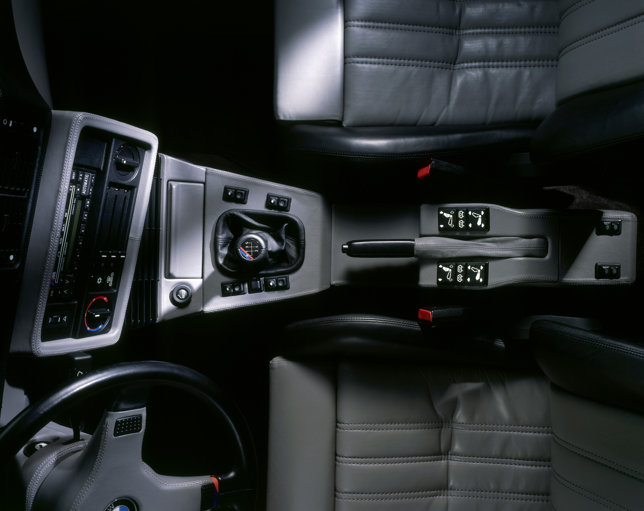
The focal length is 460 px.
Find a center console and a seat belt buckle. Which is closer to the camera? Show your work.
Center console: pixel (259, 242), depth: about 85.2 cm
Seat belt buckle: pixel (444, 313), depth: about 77.2 cm
Comparison: 77.2 < 85.2
Answer: seat belt buckle
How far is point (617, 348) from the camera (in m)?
0.627
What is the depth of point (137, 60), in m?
1.080
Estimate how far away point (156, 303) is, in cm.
81.0
